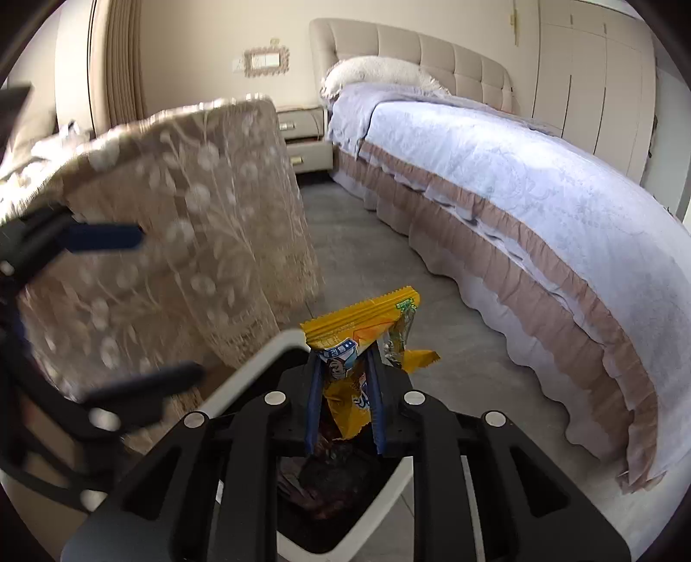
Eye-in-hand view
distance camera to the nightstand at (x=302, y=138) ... 1.26 metres
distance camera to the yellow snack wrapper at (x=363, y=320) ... 0.11 metres
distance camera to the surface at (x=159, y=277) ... 0.19 metres
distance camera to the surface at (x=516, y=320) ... 0.53 metres
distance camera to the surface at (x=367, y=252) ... 0.92 metres
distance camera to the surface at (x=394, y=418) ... 0.07 metres
